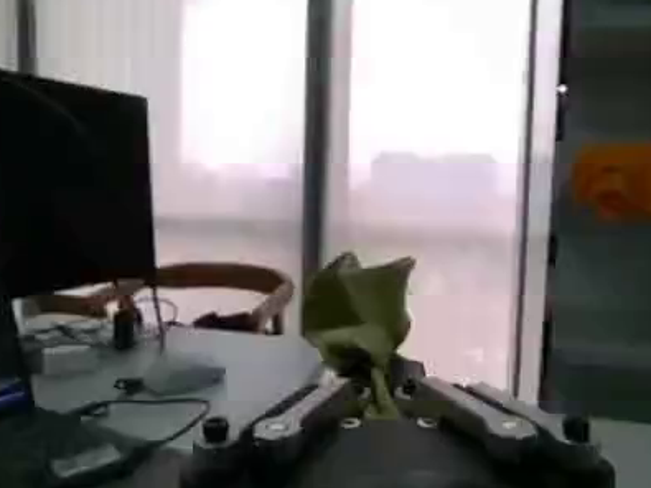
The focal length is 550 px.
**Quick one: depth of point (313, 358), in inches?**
Approximately 32.7 in.

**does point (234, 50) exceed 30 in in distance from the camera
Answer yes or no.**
yes

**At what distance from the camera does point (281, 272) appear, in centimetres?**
186.0 cm.

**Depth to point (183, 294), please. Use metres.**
Looks like 1.984 m.

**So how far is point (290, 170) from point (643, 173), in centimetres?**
They're about 114.9 cm apart.

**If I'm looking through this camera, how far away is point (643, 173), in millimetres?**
Estimated at 1052 mm.

